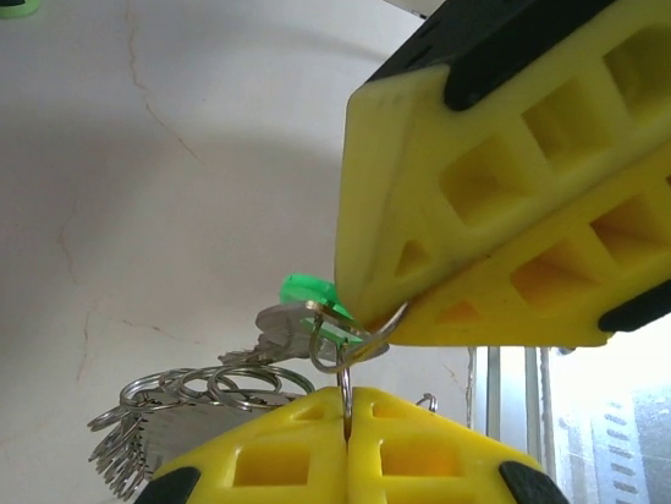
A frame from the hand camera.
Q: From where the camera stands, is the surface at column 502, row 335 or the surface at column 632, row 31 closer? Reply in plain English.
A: The surface at column 632, row 31 is the nearer one.
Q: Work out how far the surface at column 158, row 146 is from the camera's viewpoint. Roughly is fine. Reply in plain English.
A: It's 326 millimetres away.
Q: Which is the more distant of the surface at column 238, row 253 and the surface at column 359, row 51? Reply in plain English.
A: Farther: the surface at column 359, row 51
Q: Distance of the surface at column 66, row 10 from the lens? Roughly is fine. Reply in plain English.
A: That's 364 millimetres.
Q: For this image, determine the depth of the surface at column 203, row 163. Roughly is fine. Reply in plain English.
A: I'd estimate 332 millimetres.
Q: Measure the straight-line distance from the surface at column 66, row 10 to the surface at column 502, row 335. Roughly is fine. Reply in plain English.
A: Roughly 422 millimetres.
